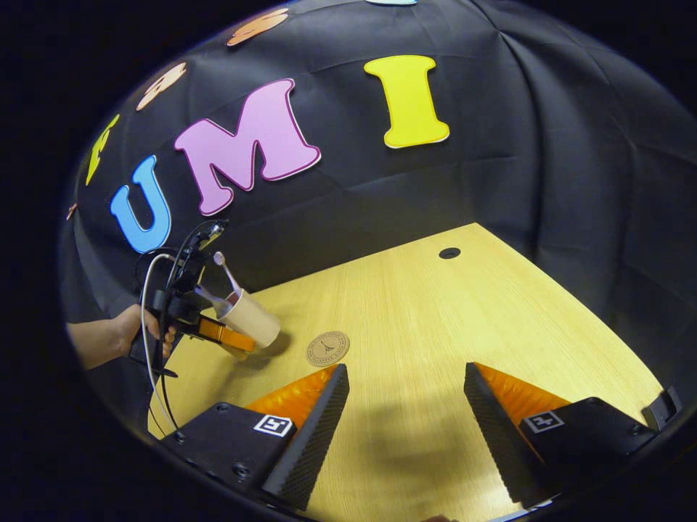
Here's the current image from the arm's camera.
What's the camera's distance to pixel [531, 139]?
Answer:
0.401 meters
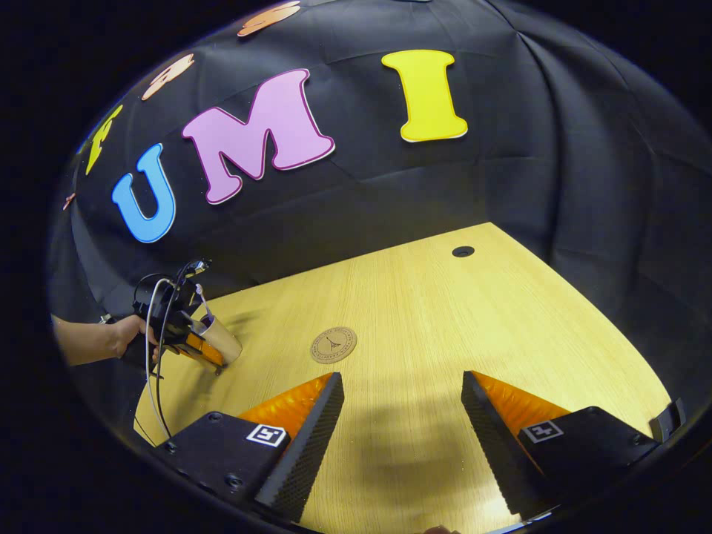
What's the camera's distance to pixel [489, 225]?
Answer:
0.587 meters
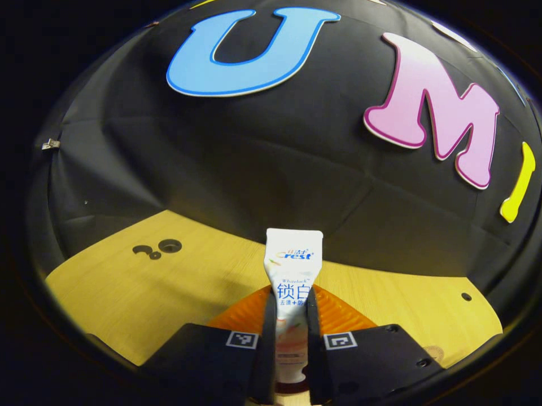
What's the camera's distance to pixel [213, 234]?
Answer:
0.409 meters
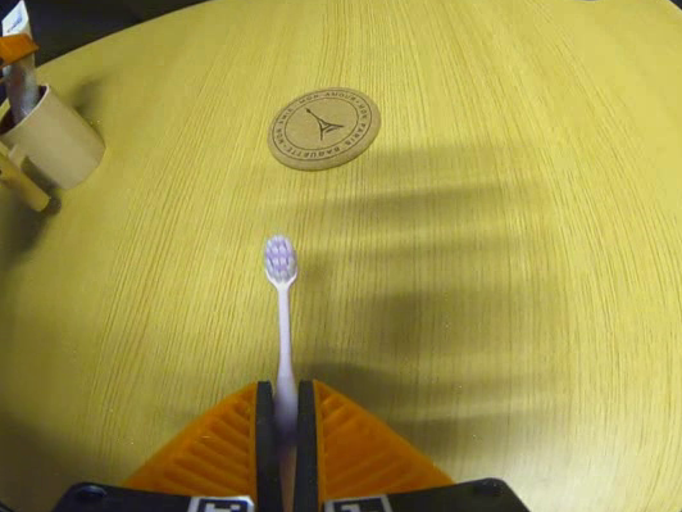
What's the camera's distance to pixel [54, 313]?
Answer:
0.284 meters
